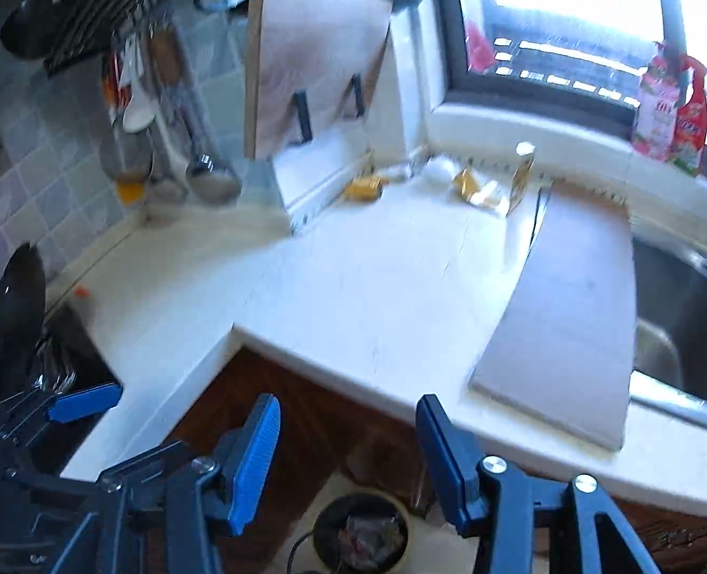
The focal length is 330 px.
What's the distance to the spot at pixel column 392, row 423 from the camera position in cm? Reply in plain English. The picture puts the spot at pixel column 392, row 423 at a depth of 34.6 cm.
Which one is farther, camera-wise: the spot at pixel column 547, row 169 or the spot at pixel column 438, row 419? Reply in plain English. Seen from the camera, of the spot at pixel column 547, row 169 and the spot at pixel column 438, row 419 the further one is the spot at pixel column 547, row 169.
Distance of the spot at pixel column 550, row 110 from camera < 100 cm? Yes.
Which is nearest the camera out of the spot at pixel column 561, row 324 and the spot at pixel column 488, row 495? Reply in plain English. When the spot at pixel column 561, row 324 and the spot at pixel column 488, row 495 are compared by distance to the camera, the closer is the spot at pixel column 488, row 495.
